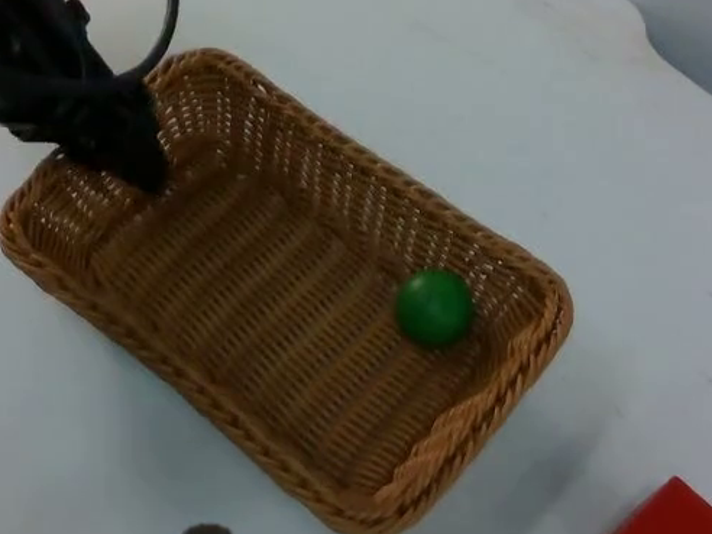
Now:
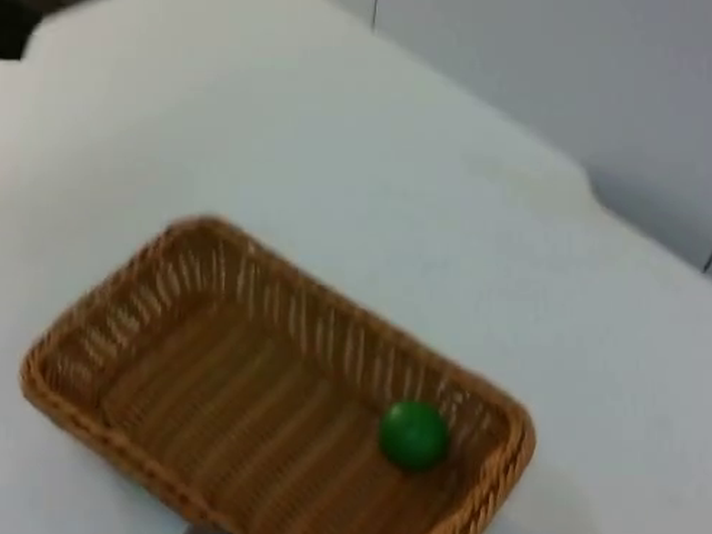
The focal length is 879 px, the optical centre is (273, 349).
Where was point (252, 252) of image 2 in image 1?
[262, 94]
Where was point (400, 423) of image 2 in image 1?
[420, 295]
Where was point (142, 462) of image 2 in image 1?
[134, 330]
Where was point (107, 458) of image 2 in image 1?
[96, 324]
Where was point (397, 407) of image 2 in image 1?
[418, 278]
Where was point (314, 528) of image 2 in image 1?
[322, 404]
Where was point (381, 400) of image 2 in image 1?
[401, 263]
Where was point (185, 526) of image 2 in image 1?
[180, 398]
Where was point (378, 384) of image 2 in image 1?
[398, 247]
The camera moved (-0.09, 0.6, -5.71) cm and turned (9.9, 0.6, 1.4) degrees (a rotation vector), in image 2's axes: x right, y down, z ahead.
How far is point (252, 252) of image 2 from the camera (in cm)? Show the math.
Same point in image 1: (262, 94)
Lens distortion: small
Corrected for the turn = (262, 94) rotated by (-9.9, -0.6, -1.4) degrees = (249, 253)
Shift in x = 249 − 252 = -3 px, too small to triangulate
Estimated depth ≈ 62.6 cm
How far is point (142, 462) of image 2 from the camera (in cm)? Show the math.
Same point in image 1: (134, 330)
Lens distortion: small
Corrected for the turn = (134, 330) rotated by (-9.9, -0.6, -1.4) degrees = (124, 487)
Shift in y = 487 − 462 = 25 px
Pixels from centre = 487 − 349 = 138 px
Depth = (focal length × move down − pixels from centre × move ahead) / shift = (879 × 0.6 − 138 × (-5.71)) / 25 = (527.4 − (-787.98)) / 25 = 1315.38 / 25 = 52.6 cm
